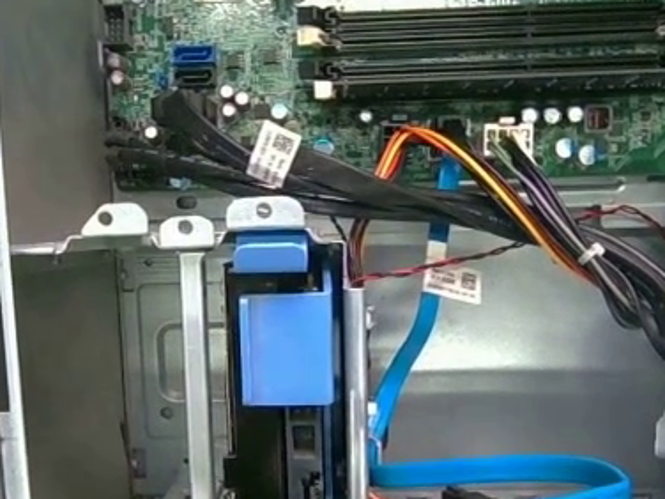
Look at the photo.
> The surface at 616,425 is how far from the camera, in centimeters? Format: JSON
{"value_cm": 32.1}
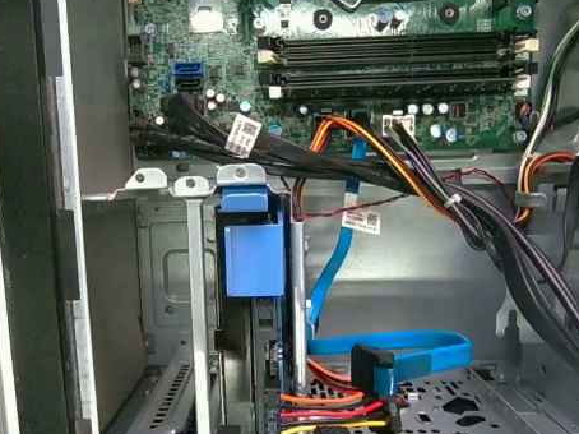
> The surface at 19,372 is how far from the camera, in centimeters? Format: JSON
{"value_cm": 16.6}
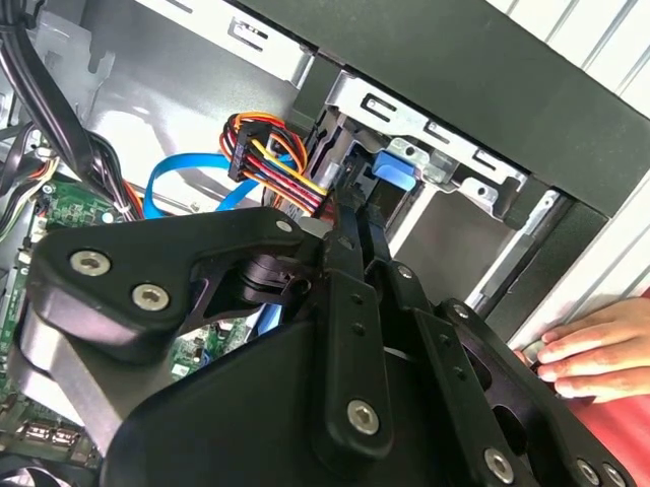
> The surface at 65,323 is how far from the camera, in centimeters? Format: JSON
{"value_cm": 6.9}
